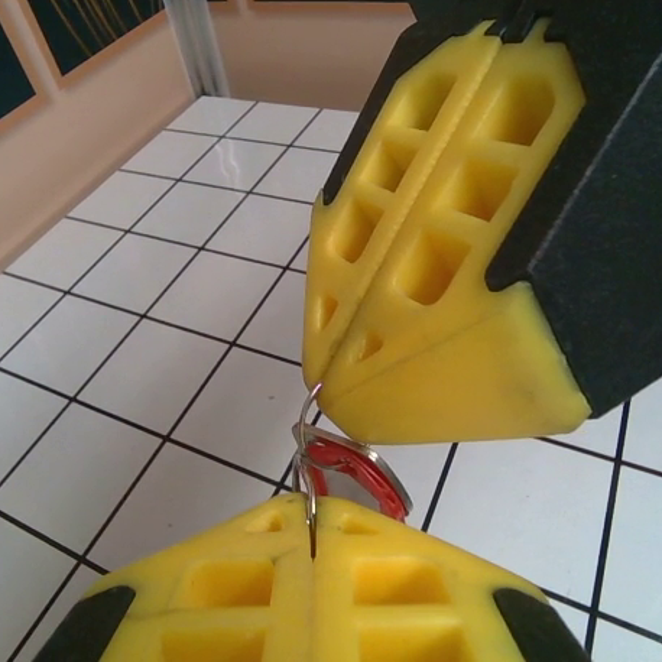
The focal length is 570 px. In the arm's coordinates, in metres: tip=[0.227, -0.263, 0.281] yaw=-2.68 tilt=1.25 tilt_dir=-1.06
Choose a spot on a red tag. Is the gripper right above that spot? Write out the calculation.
Red tag: at (367, 476)
Going straight down, the gripper lands: below the image
Offset right in the image ≈ 0.010 m
Offset up in the image ≈ 0.011 m
Image right, in the arm's axes = (cos(yaw), sin(yaw)) = (cos(-2.68), sin(-2.68)) = (-0.895, -0.445)
Image up, in the arm's axes = (-sin(yaw), cos(yaw)) = (0.445, -0.895)
Move = offset right * image right + offset up * image up = 0.010 * (-0.895, -0.445) + 0.011 * (0.445, -0.895) = (-0.004, -0.014) m
Goal = tip + move = (0.227, -0.263) + (-0.004, -0.014) = (0.223, -0.277) m
Distance to move = sqrt((-0.004)^2 + (-0.014)^2) = 0.015 m
Lined up (within 0.02 m)? 0.015 < 0.02, so yes
